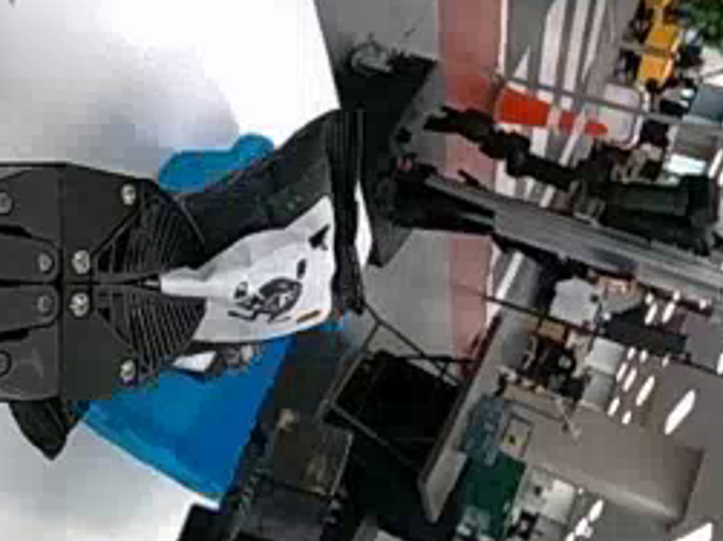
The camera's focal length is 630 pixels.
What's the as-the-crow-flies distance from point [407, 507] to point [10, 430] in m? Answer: 2.98 m.
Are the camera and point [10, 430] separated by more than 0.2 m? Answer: Yep.
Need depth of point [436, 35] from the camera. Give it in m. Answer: 2.88 m.
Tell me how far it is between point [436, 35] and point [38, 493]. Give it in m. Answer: 2.76 m.
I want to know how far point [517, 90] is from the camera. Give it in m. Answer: 4.02 m.
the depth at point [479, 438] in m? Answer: 2.59 m.
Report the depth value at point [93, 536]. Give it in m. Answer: 0.57 m.
